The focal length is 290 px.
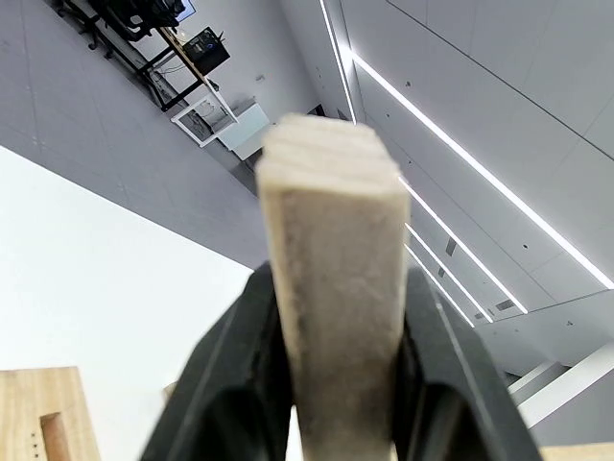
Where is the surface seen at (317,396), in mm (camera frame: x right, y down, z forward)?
(0, 33, 64)

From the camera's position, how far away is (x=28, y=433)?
18.0 centimetres

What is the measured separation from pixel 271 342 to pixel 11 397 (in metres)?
0.24

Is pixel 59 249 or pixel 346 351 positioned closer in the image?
pixel 346 351

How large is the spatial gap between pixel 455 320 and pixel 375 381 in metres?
0.02

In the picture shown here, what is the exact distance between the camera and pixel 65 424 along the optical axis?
20.3 cm

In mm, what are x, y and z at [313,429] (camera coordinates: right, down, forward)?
(-1, 44, 69)

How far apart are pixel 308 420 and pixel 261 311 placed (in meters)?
0.03

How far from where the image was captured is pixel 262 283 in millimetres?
68

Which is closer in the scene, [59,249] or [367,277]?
[367,277]

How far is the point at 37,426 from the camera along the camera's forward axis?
186mm

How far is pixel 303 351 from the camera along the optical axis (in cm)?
5.9

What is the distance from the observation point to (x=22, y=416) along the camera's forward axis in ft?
0.60

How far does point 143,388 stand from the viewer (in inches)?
12.84

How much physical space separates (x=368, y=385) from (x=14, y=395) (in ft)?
0.83

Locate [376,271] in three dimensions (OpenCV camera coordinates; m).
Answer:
(0.011, 0.005, 0.054)

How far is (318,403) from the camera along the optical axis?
0.214 ft

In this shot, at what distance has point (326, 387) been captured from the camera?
6.3 centimetres

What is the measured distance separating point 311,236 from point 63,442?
0.863ft

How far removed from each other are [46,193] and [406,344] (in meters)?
0.48

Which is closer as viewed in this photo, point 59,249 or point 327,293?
point 327,293
